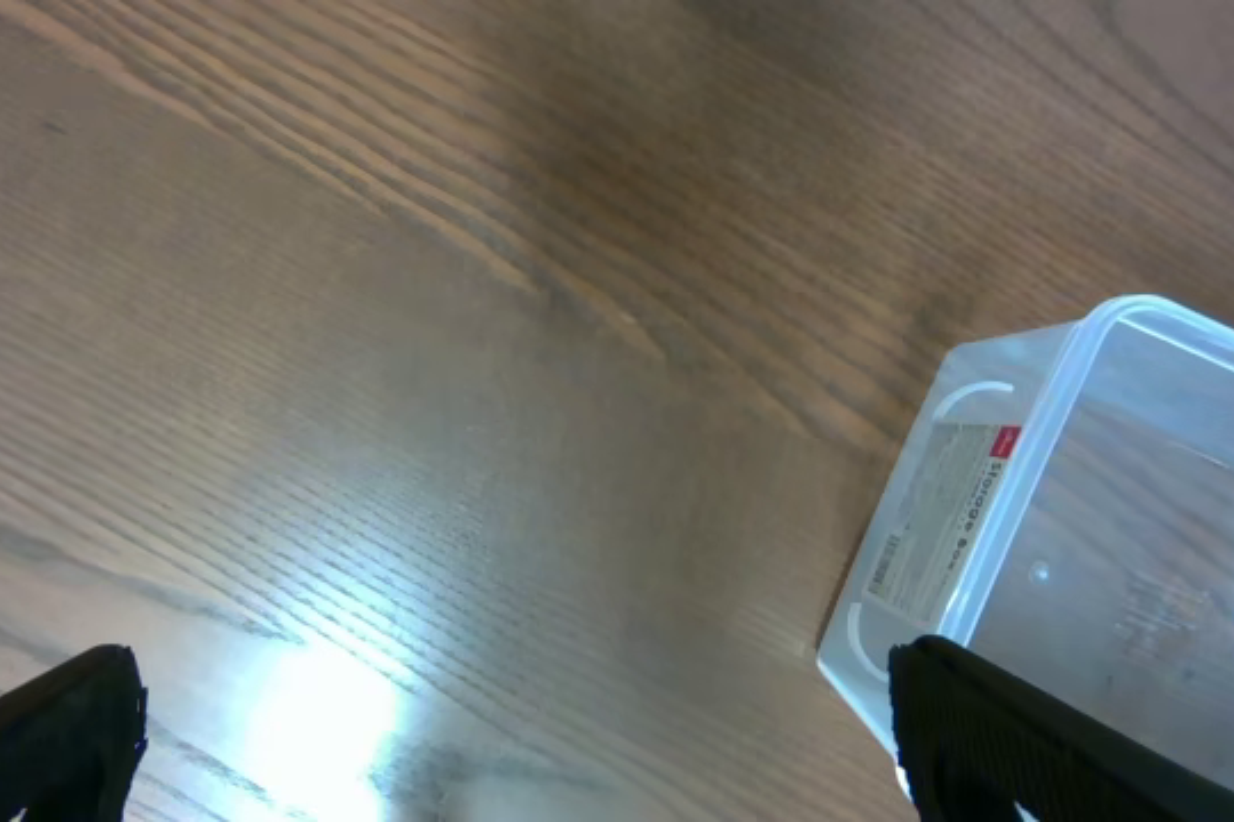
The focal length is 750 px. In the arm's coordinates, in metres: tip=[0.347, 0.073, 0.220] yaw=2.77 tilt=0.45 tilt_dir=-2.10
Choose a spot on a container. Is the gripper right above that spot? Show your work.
Container: at (1068, 537)
Where the gripper would land: (498, 484)
Gap right in the image ≈ 0.266 m
Gap up in the image ≈ -0.023 m
Image right, in the arm's axes = (cos(yaw), sin(yaw)) = (cos(2.77), sin(2.77)) = (-0.932, 0.363)
Image up, in the arm's axes = (-sin(yaw), cos(yaw)) = (-0.363, -0.932)
Move = gap right · image right + gap up · image up = 0.266 · (-0.932, 0.363) + (-0.023) · (-0.363, -0.932) = (-0.240, 0.118) m
New position = tip + move = (0.347, 0.073) + (-0.240, 0.118) = (0.107, 0.191) m
Distance to move = √((-0.240)² + 0.118²) = 0.267 m
Lined up (within 0.02 m)? 0.267 ≥ 0.02, so no
